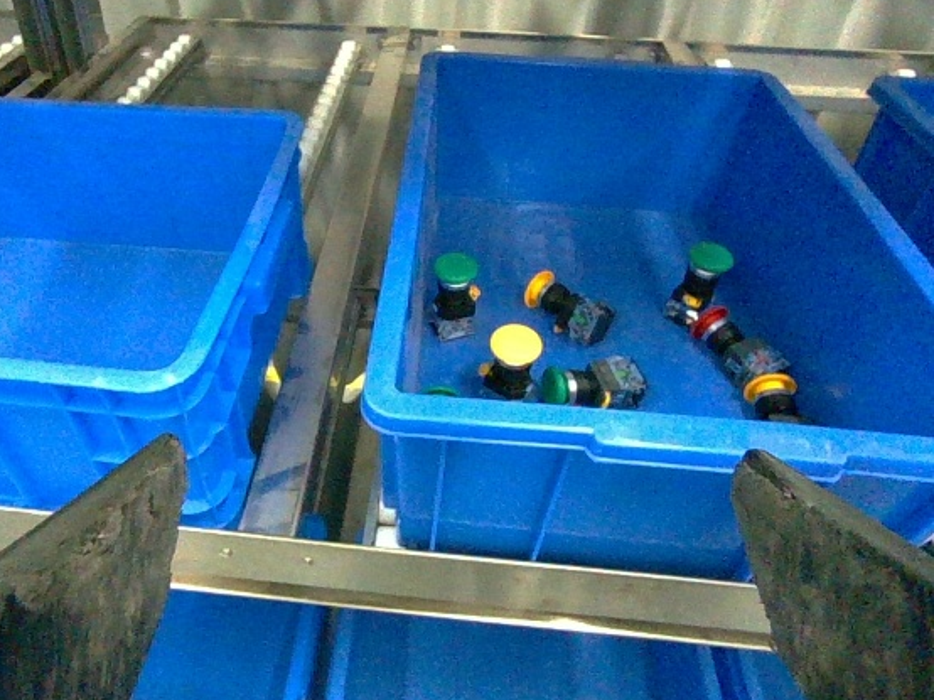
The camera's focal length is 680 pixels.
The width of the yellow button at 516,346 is 4.0 centimeters.
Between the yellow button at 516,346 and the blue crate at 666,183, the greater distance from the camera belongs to the blue crate.
